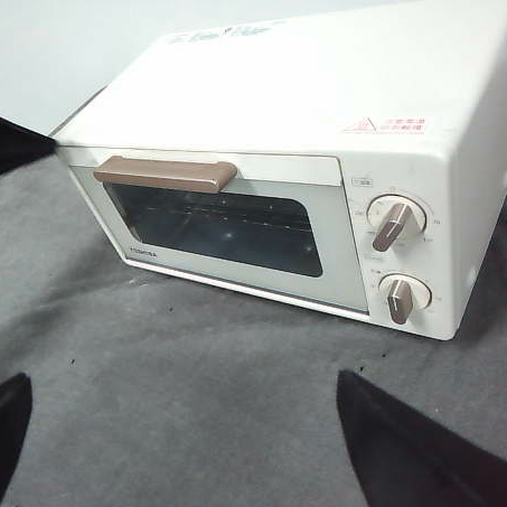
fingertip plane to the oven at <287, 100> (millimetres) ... 300
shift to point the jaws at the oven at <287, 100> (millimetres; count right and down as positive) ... 78, -51
